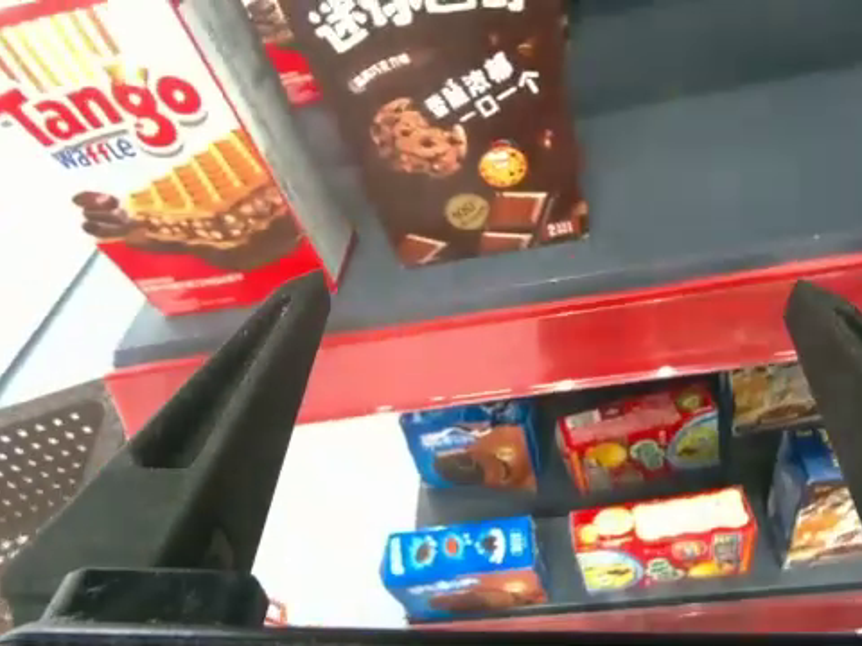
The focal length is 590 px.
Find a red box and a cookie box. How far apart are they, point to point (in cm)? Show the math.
Red box: pixel (85, 72), depth ≈ 18.9 cm
Cookie box: pixel (667, 539), depth ≈ 45.0 cm
Offset across the image ≈ 35.7 cm
Depth offset = 45.0 − 18.9 = 26.1 cm
Straight-line distance = √(offset across the image² + depth offset²) = √(35.7² + 26.1²) = 44.2 cm
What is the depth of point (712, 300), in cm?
22.3
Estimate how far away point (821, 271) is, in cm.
21.9
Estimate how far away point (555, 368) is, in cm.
23.9
